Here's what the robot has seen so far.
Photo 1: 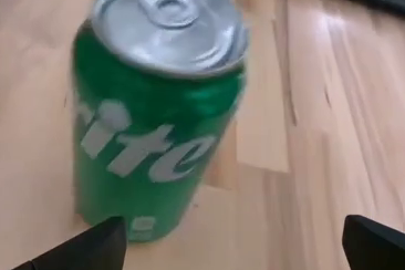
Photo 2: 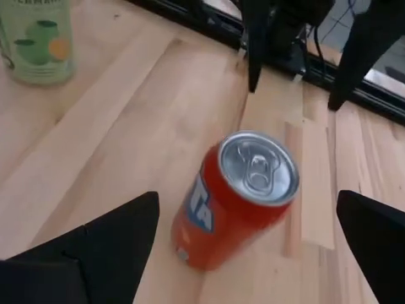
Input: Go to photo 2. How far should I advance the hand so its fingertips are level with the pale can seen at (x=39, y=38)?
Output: 6.9 inches
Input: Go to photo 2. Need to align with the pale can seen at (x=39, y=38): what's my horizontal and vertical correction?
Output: left: 7.2 inches, up: 2.7 inches
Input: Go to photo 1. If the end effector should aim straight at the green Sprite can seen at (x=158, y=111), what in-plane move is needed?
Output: left: 1.0 inches, up: 1.3 inches
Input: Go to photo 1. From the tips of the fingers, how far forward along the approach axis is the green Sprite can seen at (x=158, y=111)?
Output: 0.7 inches
